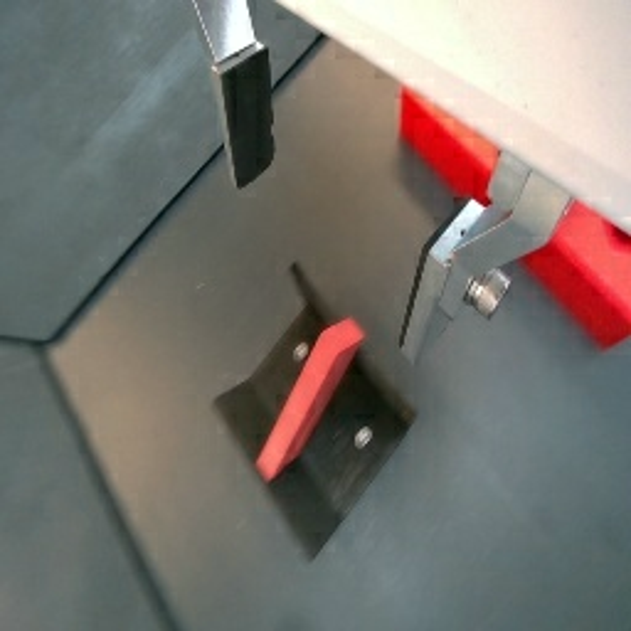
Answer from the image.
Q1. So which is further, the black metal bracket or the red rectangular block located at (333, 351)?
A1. the black metal bracket

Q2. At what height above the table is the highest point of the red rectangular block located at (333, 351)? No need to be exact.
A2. approximately 10 centimetres

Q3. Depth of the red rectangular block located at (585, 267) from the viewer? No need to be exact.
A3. approximately 27 centimetres

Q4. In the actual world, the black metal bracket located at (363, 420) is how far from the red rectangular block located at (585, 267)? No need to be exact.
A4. approximately 18 centimetres

